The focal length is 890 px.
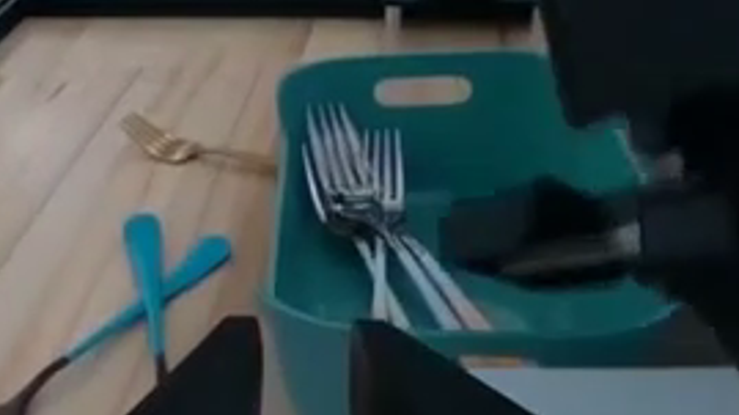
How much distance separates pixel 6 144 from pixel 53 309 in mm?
178

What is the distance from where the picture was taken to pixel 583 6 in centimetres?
17.7

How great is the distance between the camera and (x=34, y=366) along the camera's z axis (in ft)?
1.24

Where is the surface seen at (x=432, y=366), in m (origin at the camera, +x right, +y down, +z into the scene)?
(0.006, 0.016, 0.092)

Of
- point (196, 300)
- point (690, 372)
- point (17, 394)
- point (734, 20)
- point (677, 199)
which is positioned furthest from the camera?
point (196, 300)

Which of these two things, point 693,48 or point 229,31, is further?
point 229,31

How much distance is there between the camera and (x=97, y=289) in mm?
425

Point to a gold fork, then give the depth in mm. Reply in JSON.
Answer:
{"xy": [179, 144], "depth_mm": 539}

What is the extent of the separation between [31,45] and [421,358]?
2.153 feet

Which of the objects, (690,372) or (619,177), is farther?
(619,177)

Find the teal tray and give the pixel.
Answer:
(328, 300)

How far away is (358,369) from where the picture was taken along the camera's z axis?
0.10 meters

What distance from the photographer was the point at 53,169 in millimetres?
521

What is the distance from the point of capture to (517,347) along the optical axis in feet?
0.93

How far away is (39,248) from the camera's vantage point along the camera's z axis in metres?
0.45

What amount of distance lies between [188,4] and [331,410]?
483mm

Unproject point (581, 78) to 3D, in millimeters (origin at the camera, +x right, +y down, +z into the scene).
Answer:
(40, -25, 179)

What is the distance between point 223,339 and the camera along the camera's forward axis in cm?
9.6

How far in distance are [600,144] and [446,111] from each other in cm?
9.0
